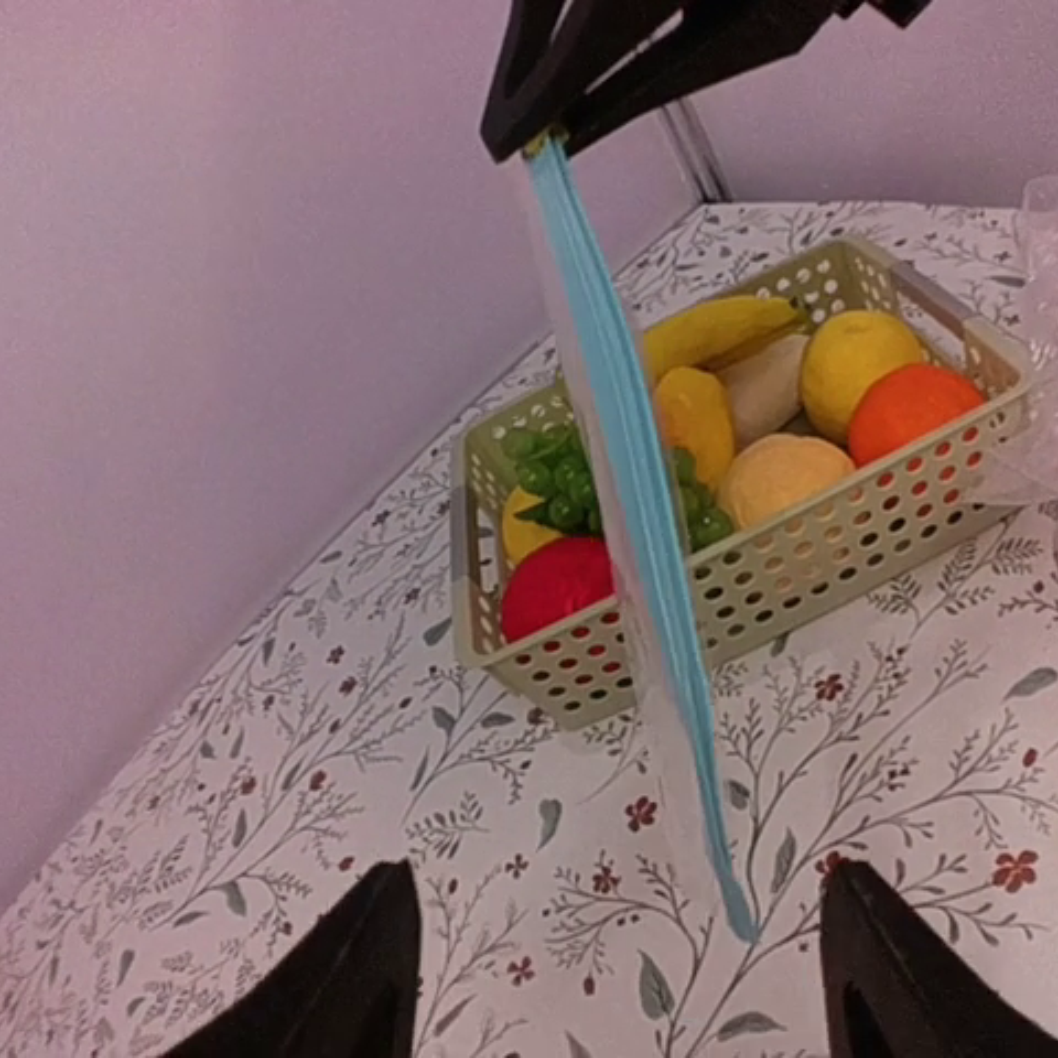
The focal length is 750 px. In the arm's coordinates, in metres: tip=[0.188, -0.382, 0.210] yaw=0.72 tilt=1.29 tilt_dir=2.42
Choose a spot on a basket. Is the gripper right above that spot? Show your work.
Basket: pixel (869, 530)
Where the gripper would land: (853, 1037)
Error right in the image ≈ 0.051 m
Error up in the image ≈ 0.202 m
Image right, in the arm's axes = (cos(yaw), sin(yaw)) = (cos(0.72), sin(0.72)) = (0.752, 0.659)
Image up, in the arm's axes = (-sin(yaw), cos(yaw)) = (-0.659, 0.752)
Move = error right * image right + error up * image up = 0.051 * (0.752, 0.659) + 0.202 * (-0.659, 0.752) = (-0.095, 0.186) m
New position = tip + move = (0.188, -0.382) + (-0.095, 0.186) = (0.093, -0.196) m
Distance to move = sqrt((-0.095)^2 + 0.186^2) = 0.209 m
Lined up (within 0.02 m)? 0.209 >= 0.02, so no
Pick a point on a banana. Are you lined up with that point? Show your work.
Banana: pixel (715, 331)
Where the gripper would land: (853, 1037)
Error right in the image ≈ 0.008 m (measured in the arm's xy plane; from this camera angle, the point appears left of the landing spot)
Error up in the image ≈ 0.325 m
Image right, in the arm's axes = (cos(yaw), sin(yaw)) = (cos(0.72), sin(0.72)) = (0.752, 0.659)
Image up, in the arm's axes = (-sin(yaw), cos(yaw)) = (-0.659, 0.752)
Move = error right * image right + error up * image up = 0.008 * (0.752, 0.659) + 0.325 * (-0.659, 0.752) = (-0.208, 0.250) m
New position = tip + move = (0.188, -0.382) + (-0.208, 0.250) = (-0.020, -0.132) m
Distance to move = sqrt((-0.208)^2 + 0.250^2) = 0.325 m
Lined up (within 0.02 m)? 0.325 >= 0.02, so no
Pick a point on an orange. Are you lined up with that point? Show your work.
Orange: pixel (911, 406)
Where the gripper would land: (853, 1037)
Error right in the image ≈ 0.088 m
Error up in the image ≈ 0.241 m
Image right, in the arm's axes = (cos(yaw), sin(yaw)) = (cos(0.72), sin(0.72)) = (0.752, 0.659)
Image up, in the arm's axes = (-sin(yaw), cos(yaw)) = (-0.659, 0.752)
Move = error right * image right + error up * image up = 0.088 * (0.752, 0.659) + 0.241 * (-0.659, 0.752) = (-0.093, 0.239) m
New position = tip + move = (0.188, -0.382) + (-0.093, 0.239) = (0.095, -0.143) m
Distance to move = sqrt((-0.093)^2 + 0.239^2) = 0.256 m
Lined up (within 0.02 m)? 0.256 >= 0.02, so no
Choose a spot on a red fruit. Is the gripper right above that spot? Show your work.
Red fruit: pixel (558, 587)
Where the gripper would land: (853, 1037)
Error right in the image ≈ -0.091 m
Error up in the image ≈ 0.201 m
Image right, in the arm's axes = (cos(yaw), sin(yaw)) = (cos(0.72), sin(0.72)) = (0.752, 0.659)
Image up, in the arm's axes = (-sin(yaw), cos(yaw)) = (-0.659, 0.752)
Move = error right * image right + error up * image up = -0.091 * (0.752, 0.659) + 0.201 * (-0.659, 0.752) = (-0.201, 0.091) m
New position = tip + move = (0.188, -0.382) + (-0.201, 0.091) = (-0.013, -0.291) m
Distance to move = sqrt((-0.201)^2 + 0.091^2) = 0.221 m
Lined up (within 0.02 m)? 0.221 >= 0.02, so no
